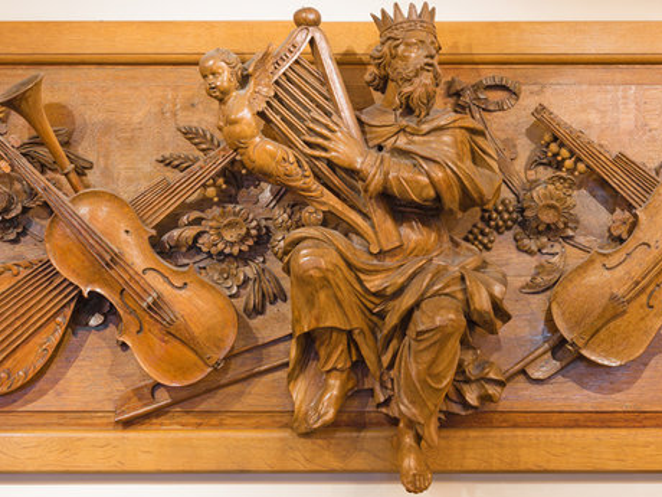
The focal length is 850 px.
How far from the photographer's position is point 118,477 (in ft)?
5.36

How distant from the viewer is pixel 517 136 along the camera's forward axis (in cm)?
162

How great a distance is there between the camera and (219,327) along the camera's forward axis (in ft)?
5.05

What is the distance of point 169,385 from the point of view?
1561 millimetres

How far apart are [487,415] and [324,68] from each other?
71cm

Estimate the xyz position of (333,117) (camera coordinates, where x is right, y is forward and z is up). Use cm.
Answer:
(0, 148, 23)

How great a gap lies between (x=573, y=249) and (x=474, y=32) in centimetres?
46

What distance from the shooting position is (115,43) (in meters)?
1.65

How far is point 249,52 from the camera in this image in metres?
1.62

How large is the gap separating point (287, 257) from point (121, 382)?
428 millimetres

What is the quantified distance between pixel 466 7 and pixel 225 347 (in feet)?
2.63

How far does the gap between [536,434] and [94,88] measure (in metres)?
1.07

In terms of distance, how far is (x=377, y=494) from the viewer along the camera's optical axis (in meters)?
1.60

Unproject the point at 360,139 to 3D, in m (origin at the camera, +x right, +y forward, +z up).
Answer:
(0.05, 1.48, 0.19)

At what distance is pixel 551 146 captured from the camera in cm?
158

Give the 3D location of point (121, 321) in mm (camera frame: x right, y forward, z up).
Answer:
(-389, 1603, -137)

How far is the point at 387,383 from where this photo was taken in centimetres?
149

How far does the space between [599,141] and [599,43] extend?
187 millimetres
